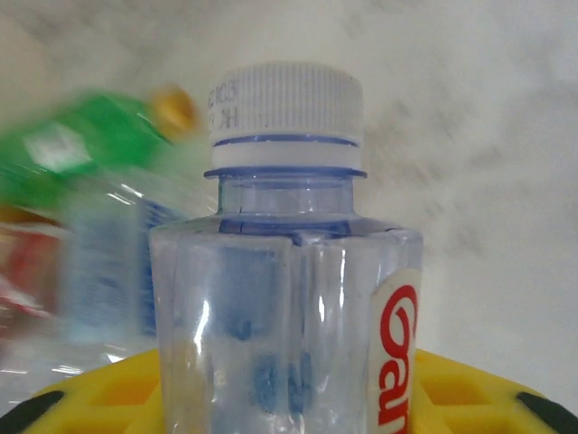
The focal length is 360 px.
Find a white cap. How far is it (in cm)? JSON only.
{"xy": [280, 113], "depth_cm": 6.7}
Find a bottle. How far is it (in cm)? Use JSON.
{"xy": [285, 291], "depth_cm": 5.9}
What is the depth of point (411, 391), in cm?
6.3
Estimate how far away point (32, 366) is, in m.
0.270
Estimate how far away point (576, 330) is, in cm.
16.5
